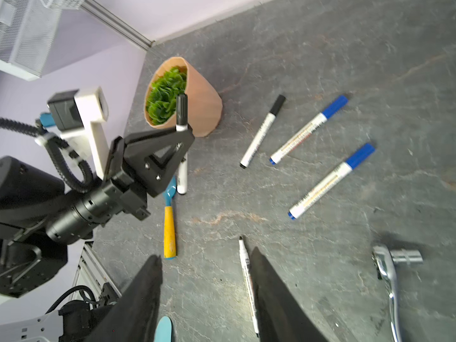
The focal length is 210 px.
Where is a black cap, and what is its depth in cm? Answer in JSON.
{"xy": [182, 99], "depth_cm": 23.9}
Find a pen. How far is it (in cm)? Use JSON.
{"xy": [324, 116], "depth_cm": 31.0}
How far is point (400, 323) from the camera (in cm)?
22.1
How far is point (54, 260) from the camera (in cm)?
25.2
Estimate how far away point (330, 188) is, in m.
0.293
